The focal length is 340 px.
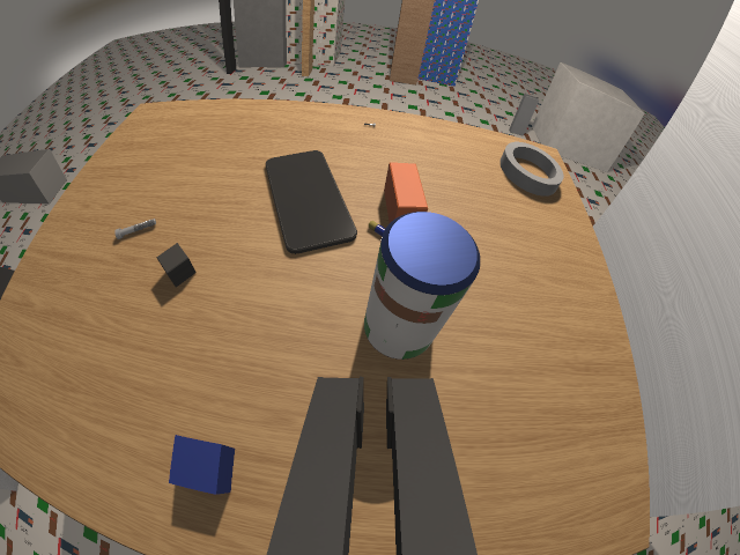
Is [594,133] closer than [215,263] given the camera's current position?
No

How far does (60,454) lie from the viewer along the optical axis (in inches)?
7.55

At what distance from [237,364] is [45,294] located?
0.916 ft

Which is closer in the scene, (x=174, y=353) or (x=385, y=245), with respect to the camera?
(x=385, y=245)

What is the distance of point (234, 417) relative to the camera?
0.248 m

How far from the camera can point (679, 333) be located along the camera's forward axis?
0.407 meters

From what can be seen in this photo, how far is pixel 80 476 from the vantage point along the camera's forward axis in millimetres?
187

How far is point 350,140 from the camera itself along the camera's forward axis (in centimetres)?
46.2

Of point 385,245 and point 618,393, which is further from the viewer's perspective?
point 618,393

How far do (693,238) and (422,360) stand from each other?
1.758ft

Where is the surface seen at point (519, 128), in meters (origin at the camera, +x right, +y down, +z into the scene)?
(1.147, -1.138, 2.256)

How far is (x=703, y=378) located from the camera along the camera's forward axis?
13.14 inches

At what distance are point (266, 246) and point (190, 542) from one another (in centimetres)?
29.2

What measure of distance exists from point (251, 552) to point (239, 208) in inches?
13.68

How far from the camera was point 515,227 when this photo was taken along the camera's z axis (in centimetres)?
40.3

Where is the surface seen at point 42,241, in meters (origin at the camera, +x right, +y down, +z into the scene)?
(-0.454, -0.050, 0.312)

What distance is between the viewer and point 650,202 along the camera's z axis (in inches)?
19.86
